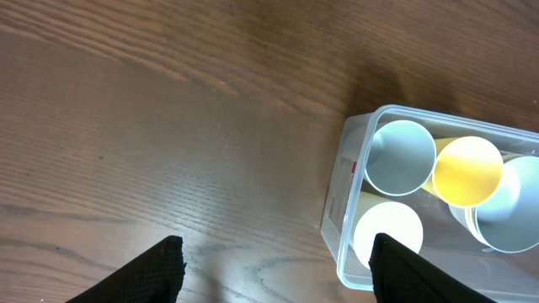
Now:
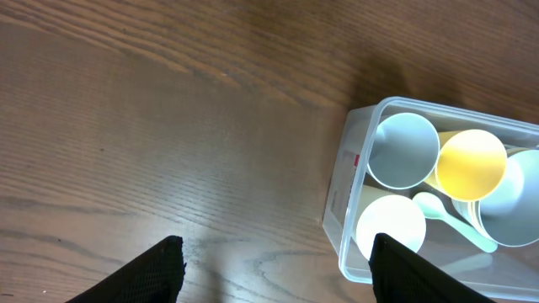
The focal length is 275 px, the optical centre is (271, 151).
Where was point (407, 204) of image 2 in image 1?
[404, 210]
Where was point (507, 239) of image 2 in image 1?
[505, 245]
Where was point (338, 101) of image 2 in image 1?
[335, 108]
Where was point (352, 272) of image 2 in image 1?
[350, 279]
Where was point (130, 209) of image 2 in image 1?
[129, 217]
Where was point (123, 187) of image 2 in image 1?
[122, 194]
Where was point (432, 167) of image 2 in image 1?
[429, 174]
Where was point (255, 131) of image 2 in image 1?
[253, 138]
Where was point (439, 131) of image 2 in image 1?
[435, 138]
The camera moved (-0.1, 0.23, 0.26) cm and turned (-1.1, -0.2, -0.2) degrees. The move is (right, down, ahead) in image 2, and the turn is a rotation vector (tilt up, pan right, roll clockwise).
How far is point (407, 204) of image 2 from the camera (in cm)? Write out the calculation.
Same point in image 1: (404, 210)
Lens distortion: small
Corrected for the turn = (404, 210) rotated by (1.1, 0.2, 0.2) degrees = (404, 205)
Parallax in x = 404 - 407 = -3 px, too small to triangulate
Depth ≈ 27.5 cm
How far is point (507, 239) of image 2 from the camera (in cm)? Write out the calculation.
Same point in image 1: (505, 245)
Lens distortion: small
Corrected for the turn = (505, 245) rotated by (1.1, 0.2, 0.2) degrees = (505, 240)
Parallax in x = 505 - 507 = -2 px, too small to triangulate
Depth ≈ 33.9 cm
